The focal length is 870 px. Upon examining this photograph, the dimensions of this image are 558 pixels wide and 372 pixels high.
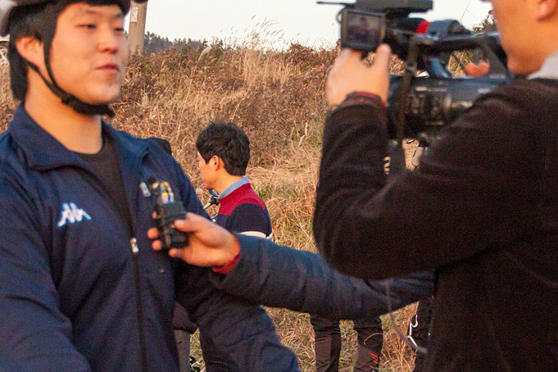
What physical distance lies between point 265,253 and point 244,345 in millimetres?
272

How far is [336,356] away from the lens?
18.6 feet

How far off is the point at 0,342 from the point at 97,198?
1.43ft

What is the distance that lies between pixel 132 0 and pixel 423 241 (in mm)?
1335

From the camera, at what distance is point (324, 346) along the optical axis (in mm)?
5646

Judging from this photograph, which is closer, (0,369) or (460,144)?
(460,144)

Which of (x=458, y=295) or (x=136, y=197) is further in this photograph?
(x=136, y=197)

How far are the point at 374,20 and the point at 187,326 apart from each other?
7.85ft

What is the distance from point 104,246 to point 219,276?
1.16 ft

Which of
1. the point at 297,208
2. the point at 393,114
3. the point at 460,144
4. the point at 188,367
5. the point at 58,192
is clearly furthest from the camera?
the point at 297,208

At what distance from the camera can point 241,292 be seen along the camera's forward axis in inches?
93.3

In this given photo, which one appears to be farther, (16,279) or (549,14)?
(16,279)

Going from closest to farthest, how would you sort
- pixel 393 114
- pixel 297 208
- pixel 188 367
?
pixel 393 114
pixel 188 367
pixel 297 208

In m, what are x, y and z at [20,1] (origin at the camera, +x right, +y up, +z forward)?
(-0.68, 0.48, 2.28)

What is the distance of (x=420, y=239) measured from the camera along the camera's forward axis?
1530 mm

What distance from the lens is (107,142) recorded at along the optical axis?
2.43 meters

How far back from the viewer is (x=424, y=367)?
1747mm

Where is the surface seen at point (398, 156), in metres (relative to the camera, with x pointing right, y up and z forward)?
(0.26, 0.06, 1.87)

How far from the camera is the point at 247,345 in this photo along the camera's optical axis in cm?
243

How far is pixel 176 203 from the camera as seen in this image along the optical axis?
2.27 meters

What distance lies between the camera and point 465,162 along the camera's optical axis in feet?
4.88

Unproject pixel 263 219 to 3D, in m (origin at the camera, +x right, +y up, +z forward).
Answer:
(-0.09, -0.19, 4.96)

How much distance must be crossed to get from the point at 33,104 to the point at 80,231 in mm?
438
